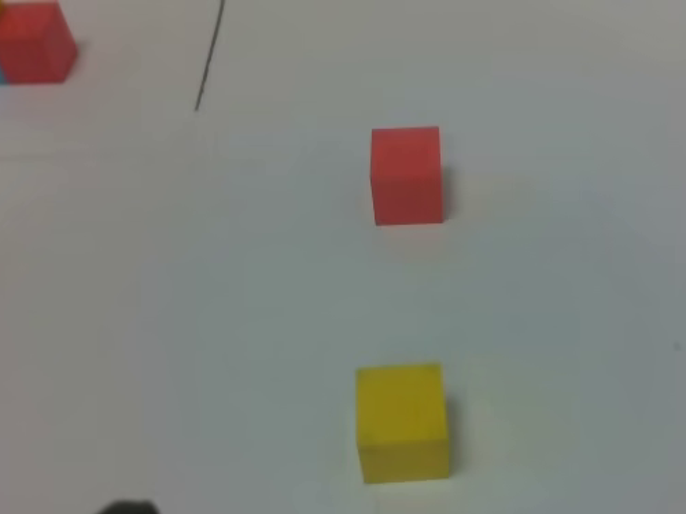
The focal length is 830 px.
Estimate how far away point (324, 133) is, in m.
0.56
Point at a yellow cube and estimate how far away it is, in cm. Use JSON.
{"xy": [402, 442], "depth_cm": 36.8}
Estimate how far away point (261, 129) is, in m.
0.56
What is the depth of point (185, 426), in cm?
42.0
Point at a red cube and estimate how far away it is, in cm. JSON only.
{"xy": [406, 154], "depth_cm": 47.3}
